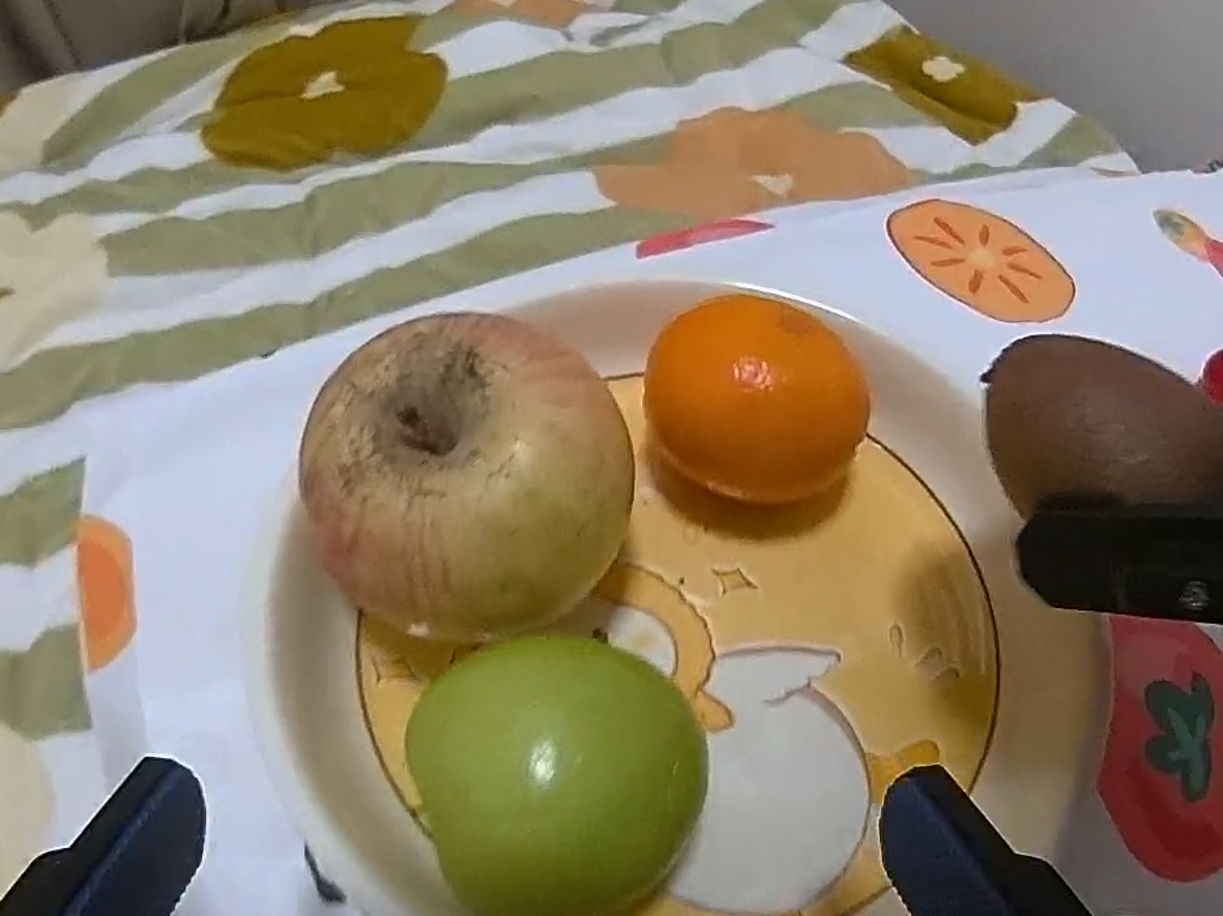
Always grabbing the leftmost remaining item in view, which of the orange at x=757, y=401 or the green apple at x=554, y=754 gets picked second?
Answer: the orange
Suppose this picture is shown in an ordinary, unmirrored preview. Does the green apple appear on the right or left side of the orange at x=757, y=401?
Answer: left
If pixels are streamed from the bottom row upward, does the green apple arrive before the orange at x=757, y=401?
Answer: yes
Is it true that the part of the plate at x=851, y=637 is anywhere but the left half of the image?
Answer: yes
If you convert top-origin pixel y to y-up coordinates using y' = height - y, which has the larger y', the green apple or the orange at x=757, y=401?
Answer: the orange
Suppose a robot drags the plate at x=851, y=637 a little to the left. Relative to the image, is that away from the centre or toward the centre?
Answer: toward the centre
